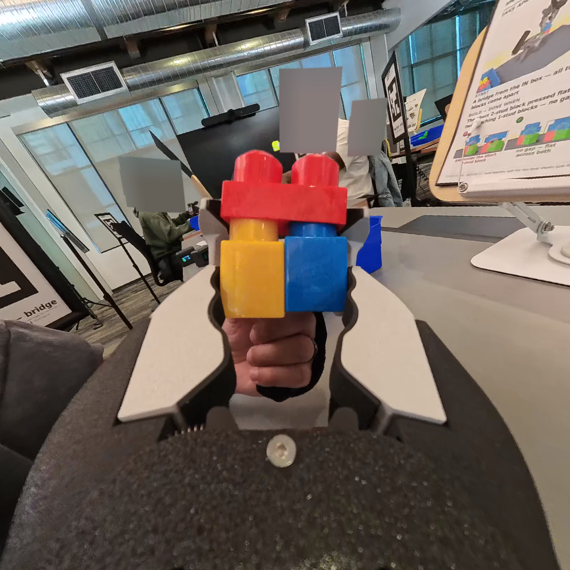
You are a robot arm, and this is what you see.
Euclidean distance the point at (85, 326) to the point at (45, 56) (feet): 11.2
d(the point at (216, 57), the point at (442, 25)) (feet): 15.6
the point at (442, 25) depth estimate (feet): 15.8
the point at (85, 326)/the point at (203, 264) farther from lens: point at (85, 326)
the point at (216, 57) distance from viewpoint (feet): 11.8
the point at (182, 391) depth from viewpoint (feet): 0.2
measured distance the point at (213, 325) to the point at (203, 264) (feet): 2.7
